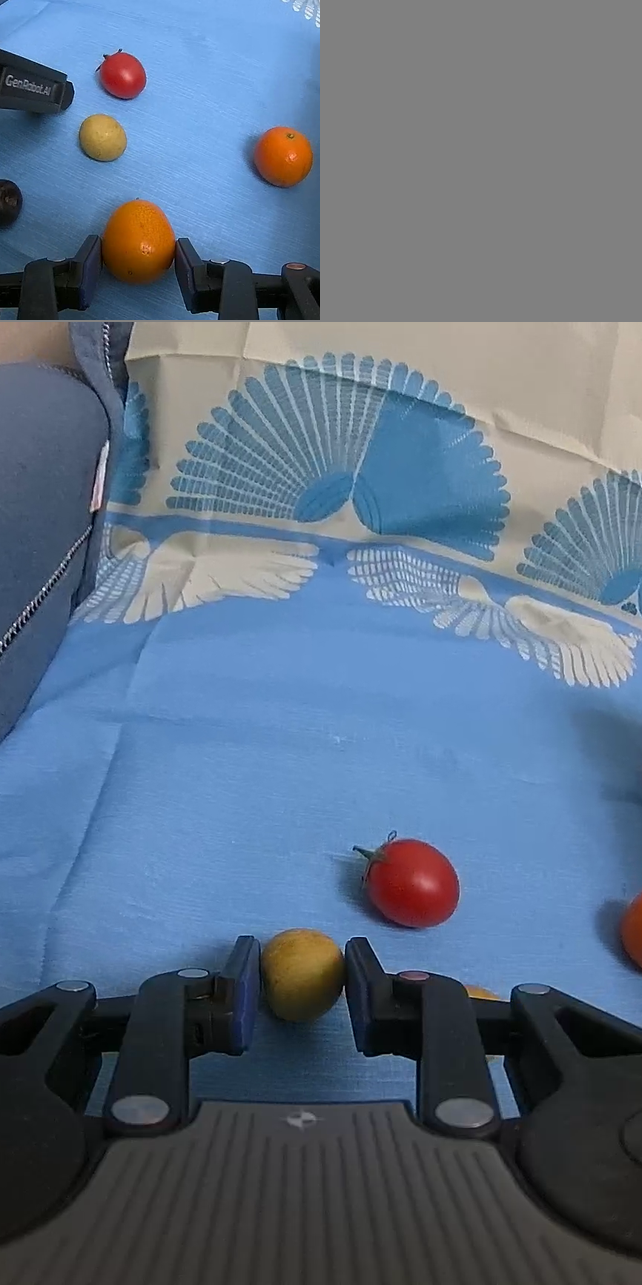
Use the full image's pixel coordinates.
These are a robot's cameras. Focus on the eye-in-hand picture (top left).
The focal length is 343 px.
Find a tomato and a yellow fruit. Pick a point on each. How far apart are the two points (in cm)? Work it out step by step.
Tomato: at (123, 75), depth ≈ 23.0 cm
Yellow fruit: at (102, 137), depth ≈ 20.2 cm
Gap across the image ≈ 4.7 cm
Depth gap = 23.0 - 20.2 = 2.8 cm
Distance = sqrt(gap across the image^2 + depth gap^2) = sqrt(4.7^2 + 2.8^2) = 5.5 cm
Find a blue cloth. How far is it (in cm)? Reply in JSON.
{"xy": [188, 18], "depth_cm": 30.3}
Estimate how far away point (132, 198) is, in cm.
20.1
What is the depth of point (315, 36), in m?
0.31
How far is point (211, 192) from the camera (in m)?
0.21
